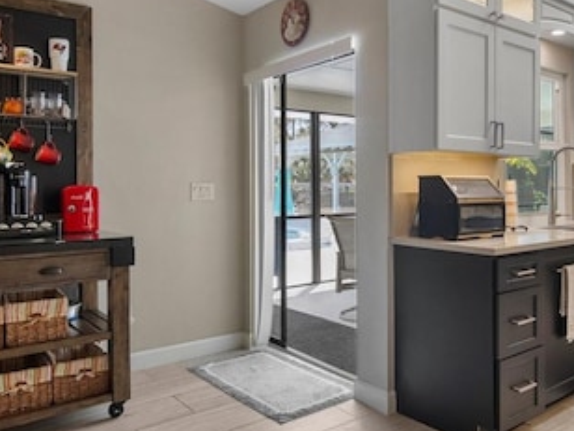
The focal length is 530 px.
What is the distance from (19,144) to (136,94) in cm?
78

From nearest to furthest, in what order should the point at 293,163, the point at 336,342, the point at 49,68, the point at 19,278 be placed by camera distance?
1. the point at 19,278
2. the point at 49,68
3. the point at 336,342
4. the point at 293,163

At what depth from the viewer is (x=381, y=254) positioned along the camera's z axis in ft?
9.49

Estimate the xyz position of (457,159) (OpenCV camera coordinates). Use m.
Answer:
(1.05, -0.34, 3.10)

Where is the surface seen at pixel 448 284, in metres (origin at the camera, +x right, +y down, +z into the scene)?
(0.81, 0.34, 2.54)

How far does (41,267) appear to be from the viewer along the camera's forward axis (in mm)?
2759

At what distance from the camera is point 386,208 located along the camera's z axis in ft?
9.34

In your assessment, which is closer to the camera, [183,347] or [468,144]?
[468,144]

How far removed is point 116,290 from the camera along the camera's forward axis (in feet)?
9.65

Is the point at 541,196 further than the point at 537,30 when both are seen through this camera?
Yes

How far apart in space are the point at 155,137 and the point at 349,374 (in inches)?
81.1

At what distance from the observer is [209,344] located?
404 centimetres

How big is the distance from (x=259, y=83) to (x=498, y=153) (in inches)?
74.4

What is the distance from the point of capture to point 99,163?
3.54 meters

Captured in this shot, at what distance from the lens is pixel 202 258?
13.1ft

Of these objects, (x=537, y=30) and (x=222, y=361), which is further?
(x=222, y=361)

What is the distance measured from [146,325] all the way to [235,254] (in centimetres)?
82

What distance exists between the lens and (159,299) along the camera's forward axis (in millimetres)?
3827

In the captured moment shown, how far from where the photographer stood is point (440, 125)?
257 cm

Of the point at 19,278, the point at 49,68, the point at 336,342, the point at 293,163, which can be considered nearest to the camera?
the point at 19,278

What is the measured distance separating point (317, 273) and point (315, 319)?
6.05 feet

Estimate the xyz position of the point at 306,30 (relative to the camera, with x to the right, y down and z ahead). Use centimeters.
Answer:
(14, -120, 340)

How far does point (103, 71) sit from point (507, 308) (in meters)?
2.84
